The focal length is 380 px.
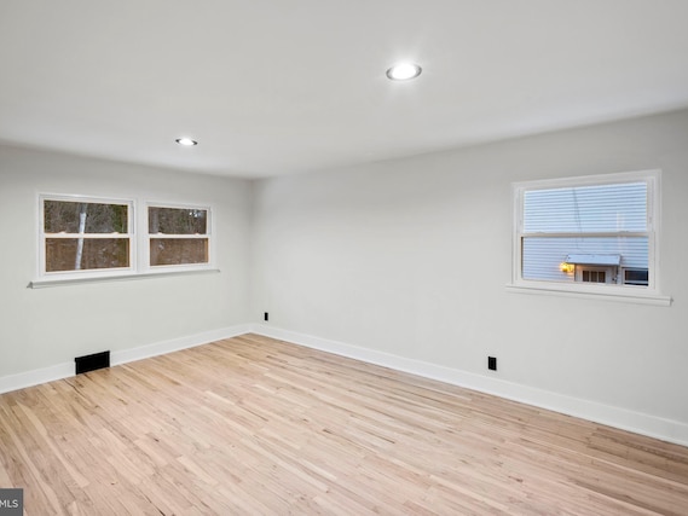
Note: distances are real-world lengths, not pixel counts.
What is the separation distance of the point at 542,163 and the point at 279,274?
354 centimetres

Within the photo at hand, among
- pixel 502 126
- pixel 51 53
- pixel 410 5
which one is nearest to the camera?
pixel 410 5

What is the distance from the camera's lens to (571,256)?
3275mm

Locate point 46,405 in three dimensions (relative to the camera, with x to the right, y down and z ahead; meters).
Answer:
(-2.62, 1.30, 3.23)

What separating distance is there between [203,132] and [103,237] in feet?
6.90

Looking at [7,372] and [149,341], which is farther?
[149,341]

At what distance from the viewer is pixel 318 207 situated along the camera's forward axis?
4.99 metres

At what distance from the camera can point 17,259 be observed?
3571 mm

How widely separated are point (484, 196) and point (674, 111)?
1397mm

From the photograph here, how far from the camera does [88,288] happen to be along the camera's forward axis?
409 centimetres

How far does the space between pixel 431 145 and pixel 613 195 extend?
153 cm

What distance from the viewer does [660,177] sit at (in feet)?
9.43

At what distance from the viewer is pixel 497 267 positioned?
11.8 ft

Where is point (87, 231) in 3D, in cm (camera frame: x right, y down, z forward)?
(-287, -30, 411)

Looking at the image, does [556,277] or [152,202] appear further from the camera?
[152,202]

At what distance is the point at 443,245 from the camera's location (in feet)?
12.8

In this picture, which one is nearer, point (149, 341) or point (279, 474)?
point (279, 474)

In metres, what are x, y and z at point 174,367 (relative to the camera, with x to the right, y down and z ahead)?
(-1.92, 1.25, 4.23)

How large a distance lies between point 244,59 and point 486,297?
291 centimetres

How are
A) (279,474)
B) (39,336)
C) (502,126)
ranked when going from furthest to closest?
1. (39,336)
2. (502,126)
3. (279,474)

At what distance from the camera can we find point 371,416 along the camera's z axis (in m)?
3.15

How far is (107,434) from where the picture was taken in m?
2.76

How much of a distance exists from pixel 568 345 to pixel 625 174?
1413 millimetres
